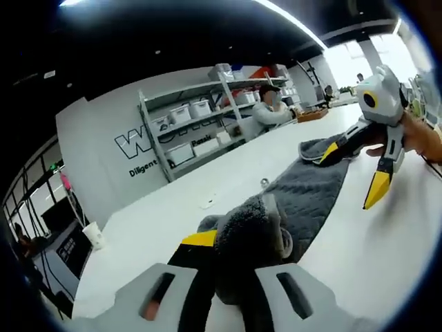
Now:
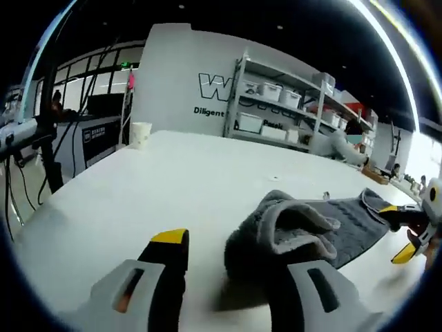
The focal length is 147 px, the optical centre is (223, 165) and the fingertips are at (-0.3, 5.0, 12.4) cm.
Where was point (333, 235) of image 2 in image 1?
[282, 225]
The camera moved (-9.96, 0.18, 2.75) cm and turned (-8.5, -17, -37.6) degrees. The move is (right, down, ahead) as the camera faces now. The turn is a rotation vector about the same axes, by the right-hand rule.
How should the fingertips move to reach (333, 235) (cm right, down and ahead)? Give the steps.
Match in image 1: (282, 225)
Lens distortion: too large to triangulate
Depth ≈ 16.6 cm
Right of the camera ≈ 17.6 cm
Down from the camera ≈ 11.2 cm
From the fingertips = (right, down, depth) − fingertips = (17.6, 11.2, 16.6) − (-0.3, 5.0, 12.4) = (17.9, 6.2, 4.2) cm
Is that point where the fingertips would close? no
